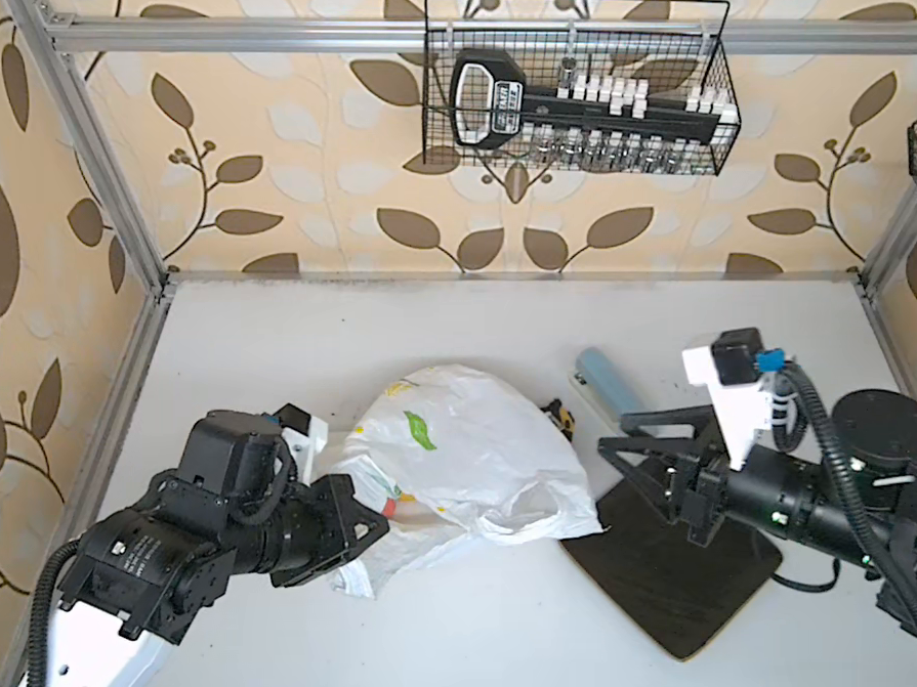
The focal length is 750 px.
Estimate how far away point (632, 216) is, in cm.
117.5
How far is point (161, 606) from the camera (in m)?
0.457
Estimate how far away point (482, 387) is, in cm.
91.3
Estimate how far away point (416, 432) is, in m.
0.847
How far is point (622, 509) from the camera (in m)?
0.949
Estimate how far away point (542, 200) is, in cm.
114.2
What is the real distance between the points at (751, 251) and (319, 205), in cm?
69.5
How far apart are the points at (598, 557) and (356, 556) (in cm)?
37.5
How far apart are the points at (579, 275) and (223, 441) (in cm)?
83.5
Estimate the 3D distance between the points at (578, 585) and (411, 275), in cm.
58.2
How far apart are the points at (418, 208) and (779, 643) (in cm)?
76.4
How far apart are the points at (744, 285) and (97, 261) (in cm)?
102.1
